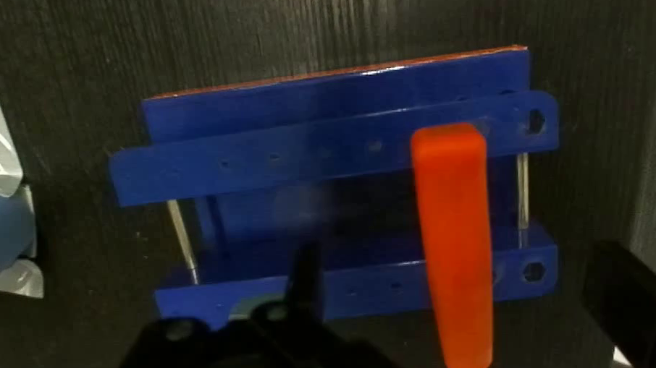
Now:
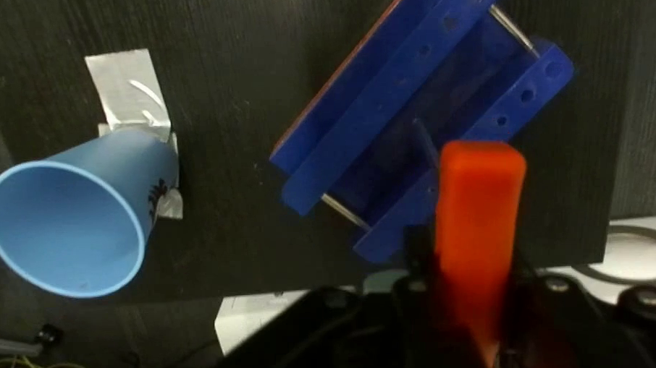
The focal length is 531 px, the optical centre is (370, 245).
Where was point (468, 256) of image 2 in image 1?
moved
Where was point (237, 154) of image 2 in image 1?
[112, 216]
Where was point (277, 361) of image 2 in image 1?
on the gripper
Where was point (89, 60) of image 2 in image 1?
out of view
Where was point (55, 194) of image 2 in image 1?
out of view
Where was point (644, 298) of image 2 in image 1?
on the gripper
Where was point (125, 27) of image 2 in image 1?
out of view
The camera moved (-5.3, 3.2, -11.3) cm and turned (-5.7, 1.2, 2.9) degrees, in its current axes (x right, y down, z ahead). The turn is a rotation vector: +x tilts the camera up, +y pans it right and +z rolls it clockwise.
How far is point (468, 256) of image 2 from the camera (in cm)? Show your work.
In image 1: it moved, so can't triangulate
Estimated depth ≈ 13.4 cm
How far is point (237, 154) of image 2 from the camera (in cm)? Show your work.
In image 1: (112, 216)
Lens distortion: small
Without the rotation = (112, 216) rotated by (5.7, -1.2, -2.9) degrees = (93, 176)
Parallax in x = 93 − 237 = -144 px
Pixels from centre = 93 − 370 = -277 px
Depth = (focal length × move right − pixels from centre × move ahead) / parallax = (531 × (-5.3) − (-277) × (-11.3)) / (-144) = (-2814.3 − 3130.1) / (-144) = -5944.4 / (-144) = 41.3 cm
